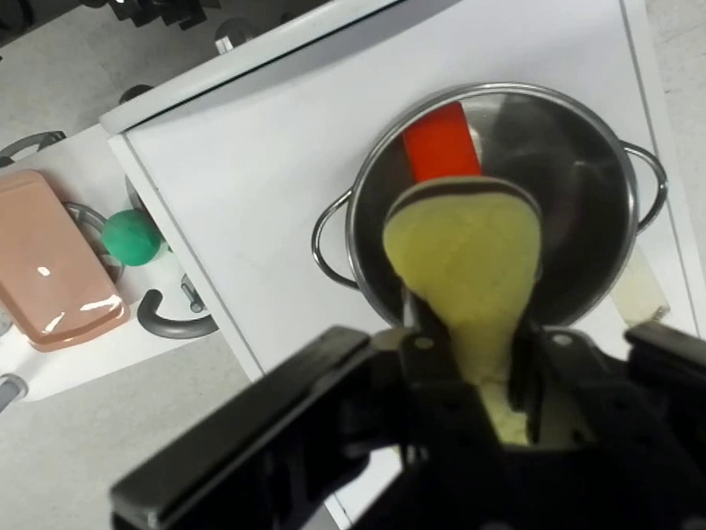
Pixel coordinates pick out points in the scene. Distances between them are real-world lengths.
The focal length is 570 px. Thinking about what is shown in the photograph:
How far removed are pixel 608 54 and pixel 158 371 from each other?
127.7 cm

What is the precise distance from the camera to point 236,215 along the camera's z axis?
29.8 cm

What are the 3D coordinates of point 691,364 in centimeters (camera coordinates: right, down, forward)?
(6.7, 2.0, 11.2)

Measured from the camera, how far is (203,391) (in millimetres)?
1360

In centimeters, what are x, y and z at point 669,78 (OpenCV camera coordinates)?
(56.9, -33.5, 101.4)

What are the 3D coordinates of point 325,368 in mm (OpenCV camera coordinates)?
(-5, 20, 113)

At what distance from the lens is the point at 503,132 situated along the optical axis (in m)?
0.269

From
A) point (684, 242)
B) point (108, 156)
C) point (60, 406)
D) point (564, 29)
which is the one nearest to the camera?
point (564, 29)

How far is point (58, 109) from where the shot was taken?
111.6 centimetres

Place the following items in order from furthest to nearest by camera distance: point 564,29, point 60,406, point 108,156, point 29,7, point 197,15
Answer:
point 60,406 > point 108,156 > point 197,15 > point 29,7 > point 564,29

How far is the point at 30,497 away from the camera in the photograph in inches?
59.43

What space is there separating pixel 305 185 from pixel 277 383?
0.631 feet

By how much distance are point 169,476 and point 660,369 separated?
9.7 centimetres

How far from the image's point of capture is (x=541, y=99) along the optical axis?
0.218m

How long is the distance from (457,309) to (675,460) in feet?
0.225

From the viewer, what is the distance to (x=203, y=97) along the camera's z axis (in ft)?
0.903

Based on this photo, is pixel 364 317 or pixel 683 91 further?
pixel 683 91

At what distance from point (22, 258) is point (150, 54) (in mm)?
516

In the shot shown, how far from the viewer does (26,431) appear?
1427mm

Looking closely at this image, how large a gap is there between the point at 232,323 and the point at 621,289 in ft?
0.706

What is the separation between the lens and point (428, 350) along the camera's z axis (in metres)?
0.124

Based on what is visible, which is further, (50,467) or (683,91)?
(50,467)

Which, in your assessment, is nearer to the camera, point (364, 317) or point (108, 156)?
point (364, 317)
